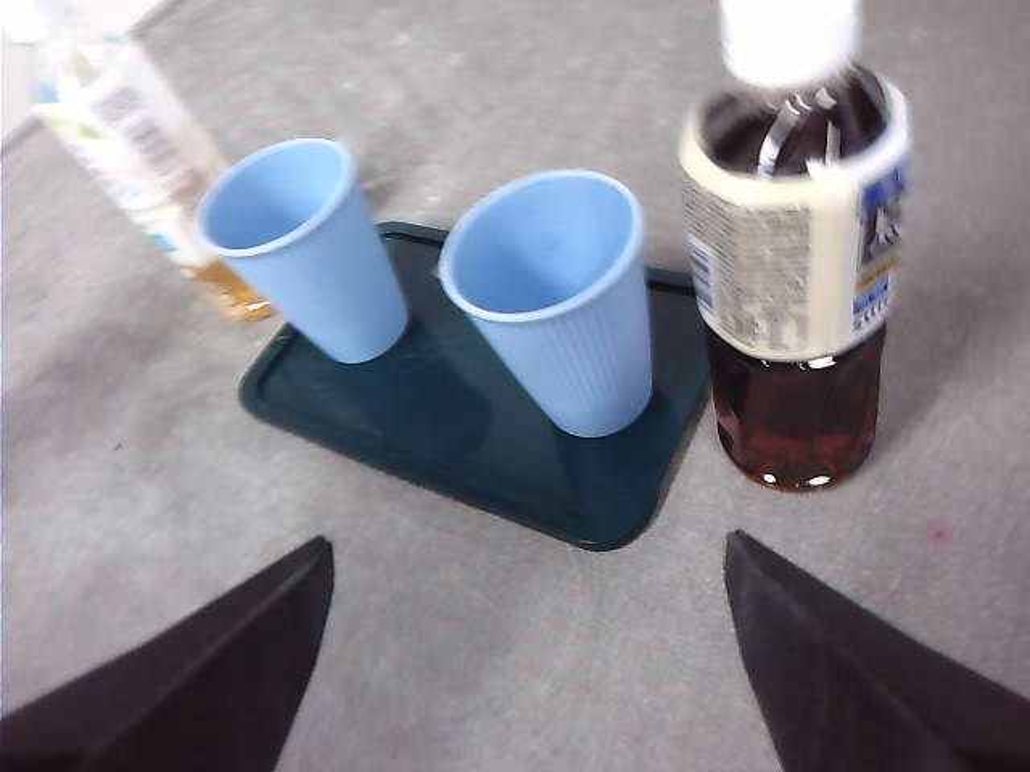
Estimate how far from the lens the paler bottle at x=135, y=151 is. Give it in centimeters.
36.9 cm.
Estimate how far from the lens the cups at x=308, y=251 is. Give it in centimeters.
34.3 cm.
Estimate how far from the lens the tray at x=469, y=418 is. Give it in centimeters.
37.8 cm.
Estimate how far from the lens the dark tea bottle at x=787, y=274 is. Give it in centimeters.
21.0 cm.
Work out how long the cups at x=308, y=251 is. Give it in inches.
4.7 in.
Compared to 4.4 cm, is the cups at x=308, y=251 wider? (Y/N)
Y.
